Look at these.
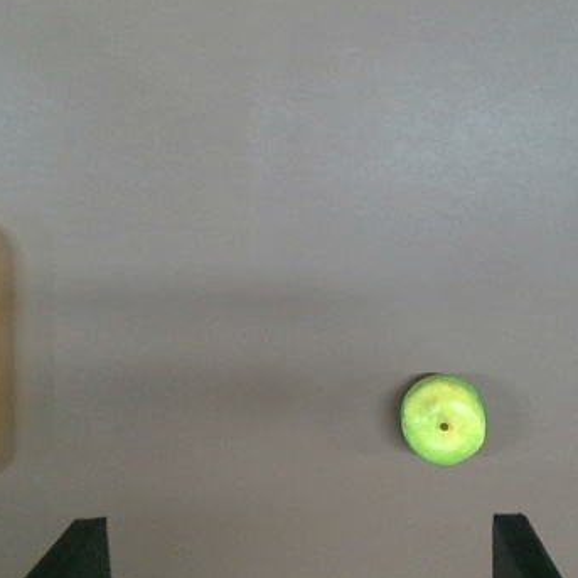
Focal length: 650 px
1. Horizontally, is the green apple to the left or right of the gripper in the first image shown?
right
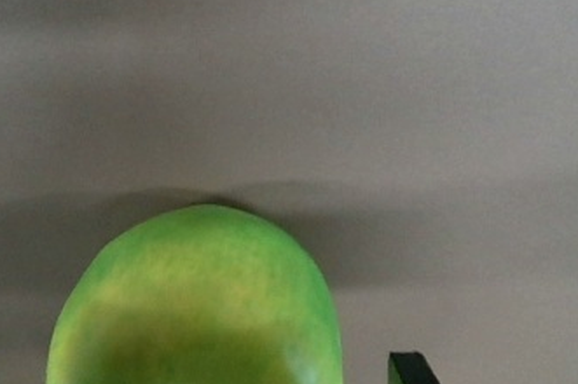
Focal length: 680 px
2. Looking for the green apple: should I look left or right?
left
